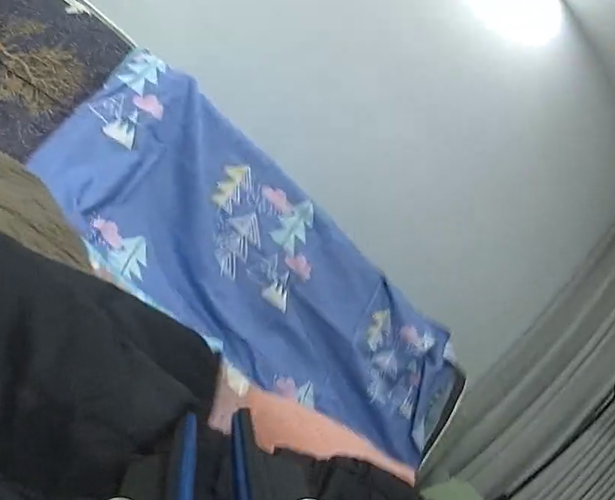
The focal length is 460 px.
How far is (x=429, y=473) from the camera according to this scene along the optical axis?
5.488 feet

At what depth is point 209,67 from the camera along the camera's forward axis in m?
1.31

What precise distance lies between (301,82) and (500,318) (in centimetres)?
125.2

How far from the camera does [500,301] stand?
1849 millimetres

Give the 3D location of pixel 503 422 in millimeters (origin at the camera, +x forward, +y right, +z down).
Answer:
(1706, 837, 665)

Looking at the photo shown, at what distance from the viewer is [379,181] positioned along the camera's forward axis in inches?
61.28

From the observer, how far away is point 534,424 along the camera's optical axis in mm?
1583

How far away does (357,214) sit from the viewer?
60.93 inches

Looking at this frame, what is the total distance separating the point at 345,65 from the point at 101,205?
0.91 meters

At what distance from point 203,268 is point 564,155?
1.62 m

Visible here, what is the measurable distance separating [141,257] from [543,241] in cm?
164.0

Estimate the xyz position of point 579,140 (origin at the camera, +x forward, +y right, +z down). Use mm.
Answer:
(1801, 1250, -516)

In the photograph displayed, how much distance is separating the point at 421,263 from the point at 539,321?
747 mm

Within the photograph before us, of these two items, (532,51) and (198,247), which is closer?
(198,247)

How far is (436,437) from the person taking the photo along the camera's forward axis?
5.129 feet

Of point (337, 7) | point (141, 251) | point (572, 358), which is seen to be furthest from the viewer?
point (572, 358)

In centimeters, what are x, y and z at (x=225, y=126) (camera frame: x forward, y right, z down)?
(124.4, -21.6, -34.3)

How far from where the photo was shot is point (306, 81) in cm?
141.6

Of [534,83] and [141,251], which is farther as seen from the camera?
[534,83]

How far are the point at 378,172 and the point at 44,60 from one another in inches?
42.48

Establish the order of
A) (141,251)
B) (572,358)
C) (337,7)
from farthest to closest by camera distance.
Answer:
(572,358) → (337,7) → (141,251)

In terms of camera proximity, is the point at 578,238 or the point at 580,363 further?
the point at 578,238

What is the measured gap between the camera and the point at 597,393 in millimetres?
1470
